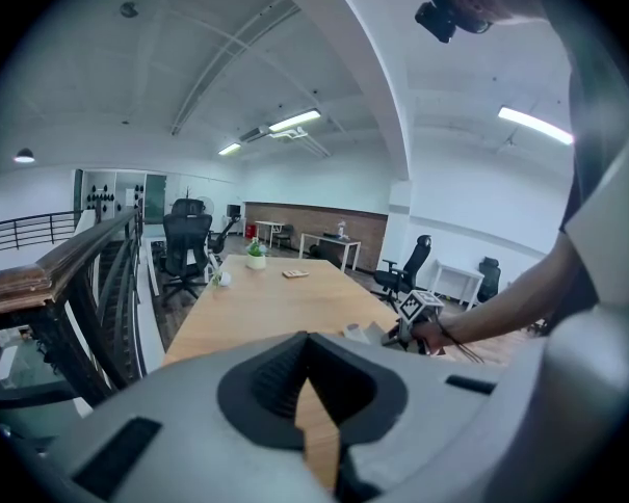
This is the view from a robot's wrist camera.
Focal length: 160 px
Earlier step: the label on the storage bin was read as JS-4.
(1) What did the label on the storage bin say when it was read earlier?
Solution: The label on the storage bin said JS-4.
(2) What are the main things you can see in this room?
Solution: There are desks, black office chairs, a potted plant, a staircase with a railing, ceiling lights and a person's arm holding a device.
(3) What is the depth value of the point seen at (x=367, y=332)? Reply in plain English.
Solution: The point seen at (x=367, y=332) is at a depth of 47 cm.
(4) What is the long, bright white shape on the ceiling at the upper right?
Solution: It is a ceiling light that is switched on.
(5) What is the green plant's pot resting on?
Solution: The light wooden table
